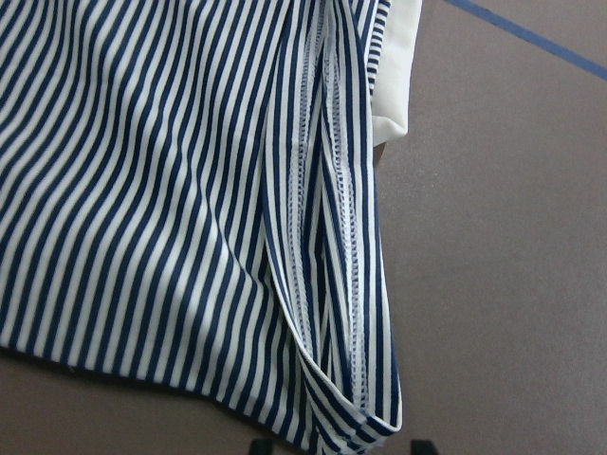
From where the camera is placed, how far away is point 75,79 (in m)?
0.197

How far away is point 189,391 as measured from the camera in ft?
0.557

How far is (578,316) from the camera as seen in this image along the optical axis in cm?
22.5

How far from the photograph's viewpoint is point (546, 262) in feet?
0.757

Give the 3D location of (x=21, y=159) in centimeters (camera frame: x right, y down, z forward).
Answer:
(-11.9, -2.8, 18.3)

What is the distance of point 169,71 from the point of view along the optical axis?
0.210 m

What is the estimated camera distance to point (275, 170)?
0.199 m

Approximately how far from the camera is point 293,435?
17.1cm

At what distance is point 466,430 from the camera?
192 mm

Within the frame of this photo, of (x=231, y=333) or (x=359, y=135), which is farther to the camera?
(x=359, y=135)

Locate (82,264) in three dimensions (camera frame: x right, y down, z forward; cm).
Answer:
(-8.8, 1.5, 17.4)

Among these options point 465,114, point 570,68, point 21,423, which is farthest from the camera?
point 570,68

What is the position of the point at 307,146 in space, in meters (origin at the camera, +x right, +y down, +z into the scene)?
(0.001, -0.037, 0.205)

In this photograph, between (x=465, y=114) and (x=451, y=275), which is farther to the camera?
(x=465, y=114)

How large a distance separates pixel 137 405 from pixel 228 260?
0.065 metres

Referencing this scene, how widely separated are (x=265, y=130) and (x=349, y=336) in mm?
102

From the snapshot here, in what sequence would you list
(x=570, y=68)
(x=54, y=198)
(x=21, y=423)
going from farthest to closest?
(x=570, y=68)
(x=54, y=198)
(x=21, y=423)

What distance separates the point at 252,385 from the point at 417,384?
0.243 ft

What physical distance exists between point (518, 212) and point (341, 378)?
13.8cm

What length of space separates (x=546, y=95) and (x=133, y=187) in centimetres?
24.8

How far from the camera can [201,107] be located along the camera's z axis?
20.8 cm

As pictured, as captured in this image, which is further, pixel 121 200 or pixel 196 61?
pixel 196 61

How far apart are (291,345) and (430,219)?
0.097m
